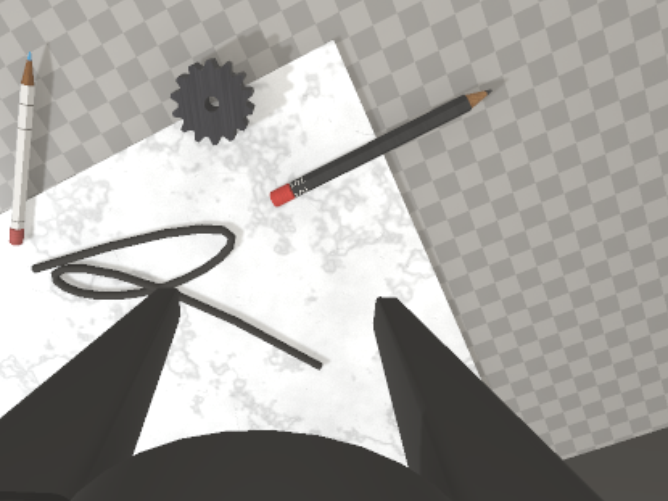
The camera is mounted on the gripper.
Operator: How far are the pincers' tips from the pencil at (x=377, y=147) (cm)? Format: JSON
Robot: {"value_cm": 16.7}
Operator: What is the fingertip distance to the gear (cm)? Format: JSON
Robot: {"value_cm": 15.9}
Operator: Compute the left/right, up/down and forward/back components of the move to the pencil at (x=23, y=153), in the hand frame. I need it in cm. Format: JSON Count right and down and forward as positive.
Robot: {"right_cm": -14.8, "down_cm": -0.8, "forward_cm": 16.1}
